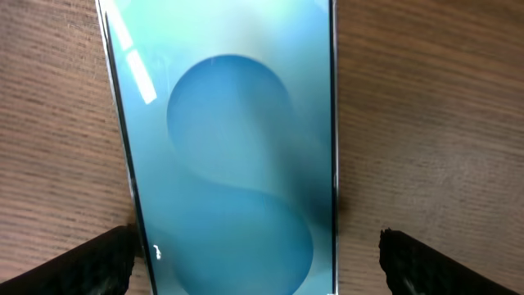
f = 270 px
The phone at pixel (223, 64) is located 63 millimeters from the end effector's fingertips.
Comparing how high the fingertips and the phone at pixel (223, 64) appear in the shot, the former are lower.
